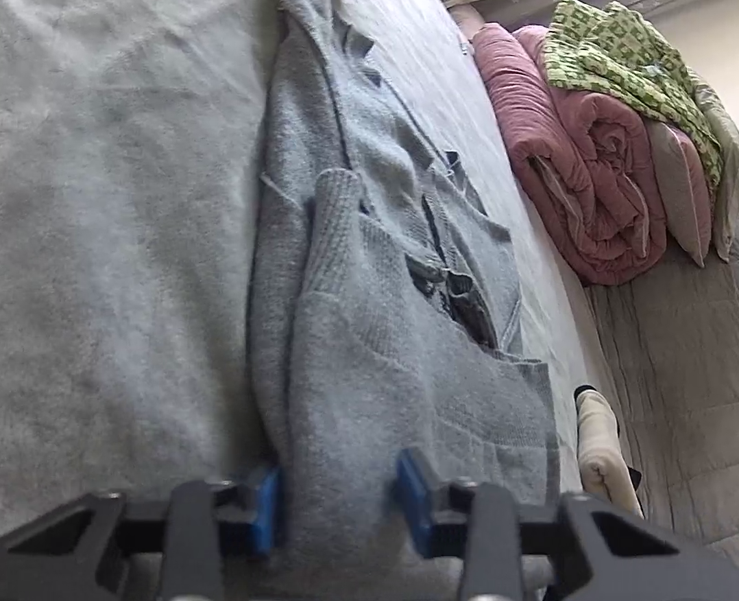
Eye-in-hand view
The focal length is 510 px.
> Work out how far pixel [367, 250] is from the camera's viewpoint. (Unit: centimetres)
21.0cm.
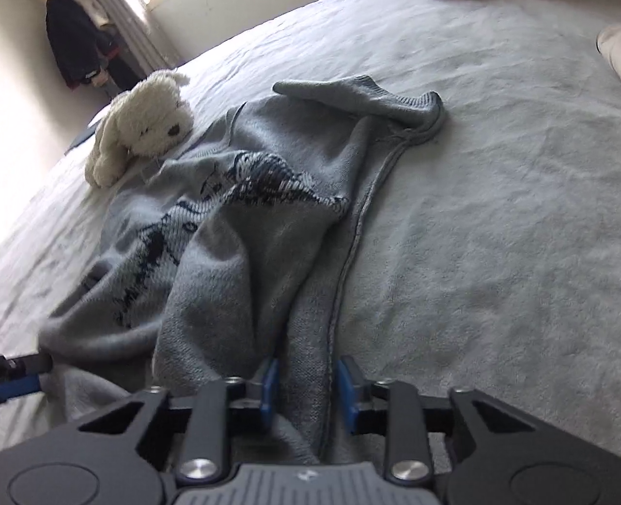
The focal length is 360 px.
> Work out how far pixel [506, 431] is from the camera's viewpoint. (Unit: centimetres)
6.5cm.
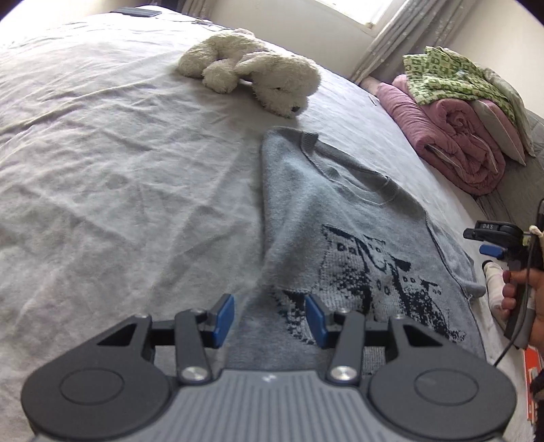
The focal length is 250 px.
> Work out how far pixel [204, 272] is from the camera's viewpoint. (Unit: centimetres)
17.8cm.
